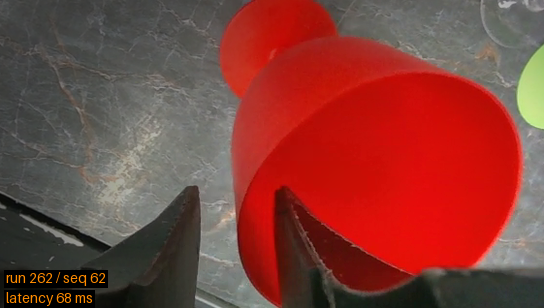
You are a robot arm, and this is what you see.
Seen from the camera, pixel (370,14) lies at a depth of 27.0 cm.
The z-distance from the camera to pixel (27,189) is 26.3 cm.
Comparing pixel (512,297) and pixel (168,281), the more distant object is pixel (168,281).
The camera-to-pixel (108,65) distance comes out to 24.6 cm.
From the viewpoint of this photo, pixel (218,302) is 33.5 cm away.
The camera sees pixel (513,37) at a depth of 29.9 cm.
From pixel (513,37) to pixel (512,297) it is 31.7 cm.
